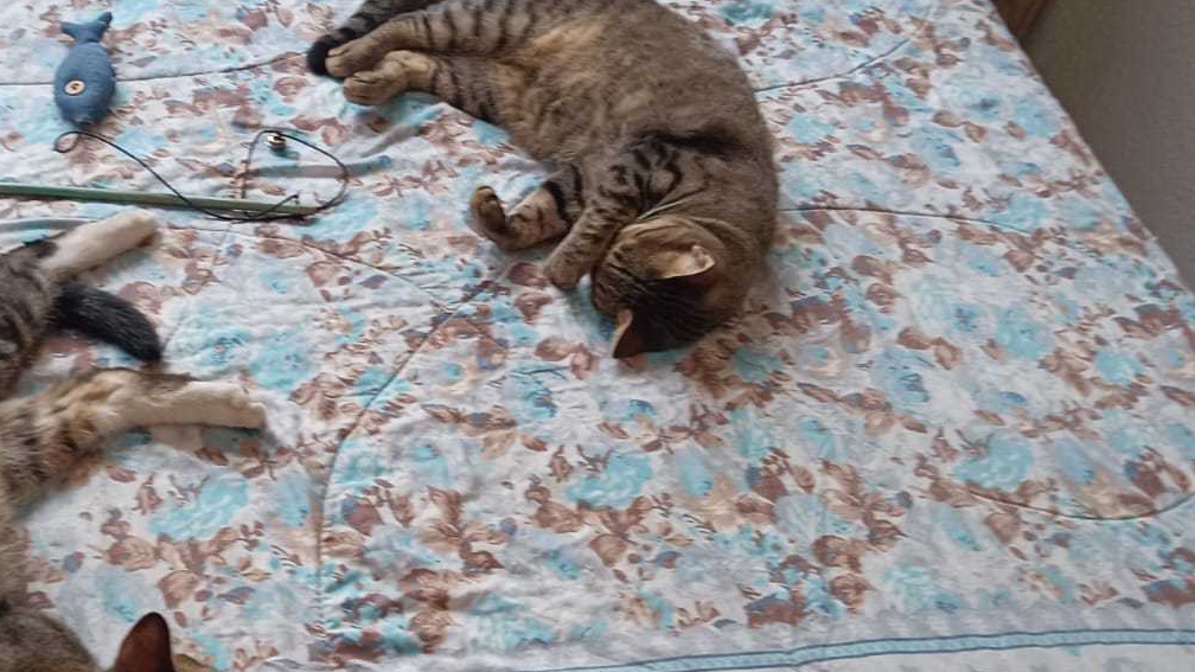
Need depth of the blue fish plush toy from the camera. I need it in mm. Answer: 1205
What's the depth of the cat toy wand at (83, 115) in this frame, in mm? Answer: 1196
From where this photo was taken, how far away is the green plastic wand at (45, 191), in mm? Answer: 1151
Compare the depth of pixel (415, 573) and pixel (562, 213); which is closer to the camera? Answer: pixel (415, 573)
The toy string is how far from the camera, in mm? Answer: 1191
